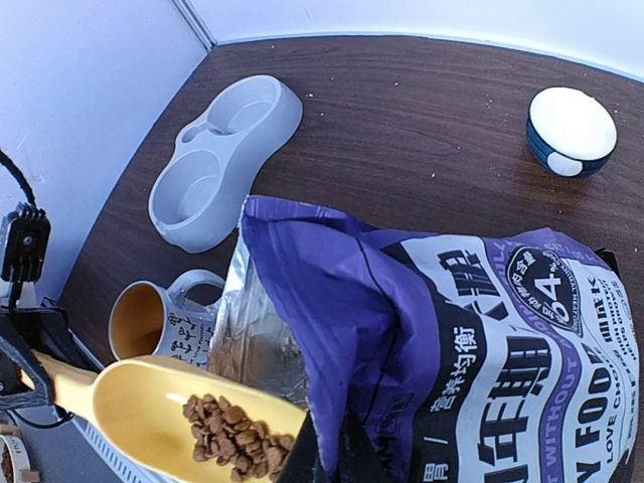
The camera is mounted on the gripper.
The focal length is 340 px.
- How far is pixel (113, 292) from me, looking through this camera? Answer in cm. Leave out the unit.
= 48.3
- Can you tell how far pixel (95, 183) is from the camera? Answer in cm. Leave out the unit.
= 59.0
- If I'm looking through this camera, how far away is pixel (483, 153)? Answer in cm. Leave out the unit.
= 38.5
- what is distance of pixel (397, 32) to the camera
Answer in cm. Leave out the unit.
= 53.7
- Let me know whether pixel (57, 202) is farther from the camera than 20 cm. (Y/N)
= Y
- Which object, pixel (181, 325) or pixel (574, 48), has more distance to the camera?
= pixel (574, 48)
